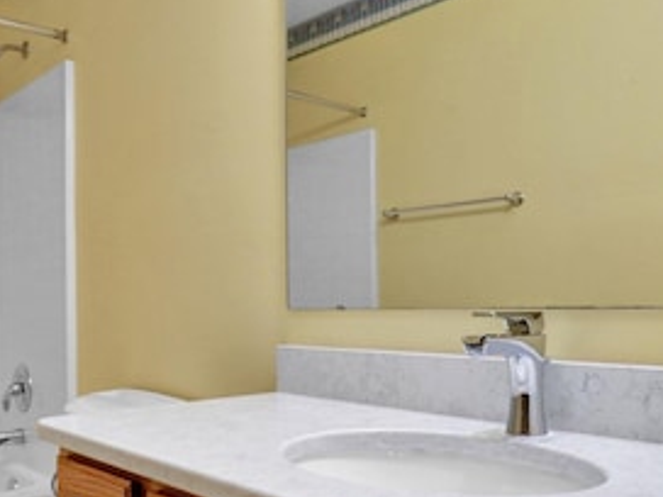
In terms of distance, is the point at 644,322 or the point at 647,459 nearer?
the point at 647,459

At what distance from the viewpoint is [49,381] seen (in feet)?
7.48

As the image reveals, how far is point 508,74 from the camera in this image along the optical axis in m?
1.20

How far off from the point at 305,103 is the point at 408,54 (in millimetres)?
250

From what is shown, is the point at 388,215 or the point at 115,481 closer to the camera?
the point at 115,481

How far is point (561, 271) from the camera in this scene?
1.11 meters

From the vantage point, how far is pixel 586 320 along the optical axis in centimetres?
109

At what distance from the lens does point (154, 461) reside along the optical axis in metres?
0.82

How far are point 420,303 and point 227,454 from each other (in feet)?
1.78

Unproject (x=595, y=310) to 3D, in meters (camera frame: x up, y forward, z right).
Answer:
(-0.10, 1.08, 0.38)

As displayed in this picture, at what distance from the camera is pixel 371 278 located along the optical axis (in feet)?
4.49

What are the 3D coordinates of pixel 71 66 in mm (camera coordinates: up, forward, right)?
(571, 2246, -833)

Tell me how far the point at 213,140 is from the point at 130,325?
1.97 feet

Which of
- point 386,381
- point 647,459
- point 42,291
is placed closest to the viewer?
point 647,459

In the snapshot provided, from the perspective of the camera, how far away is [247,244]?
1.62 meters

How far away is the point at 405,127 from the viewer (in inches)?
52.6

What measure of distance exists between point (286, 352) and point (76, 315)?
104 cm

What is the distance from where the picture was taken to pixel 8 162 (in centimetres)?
262

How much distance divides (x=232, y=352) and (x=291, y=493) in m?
0.98

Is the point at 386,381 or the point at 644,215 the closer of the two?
the point at 644,215

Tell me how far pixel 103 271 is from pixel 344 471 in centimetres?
129

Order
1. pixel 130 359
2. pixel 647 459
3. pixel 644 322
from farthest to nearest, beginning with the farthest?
pixel 130 359, pixel 644 322, pixel 647 459

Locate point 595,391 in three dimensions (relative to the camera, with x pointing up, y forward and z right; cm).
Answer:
(-20, 100, 36)
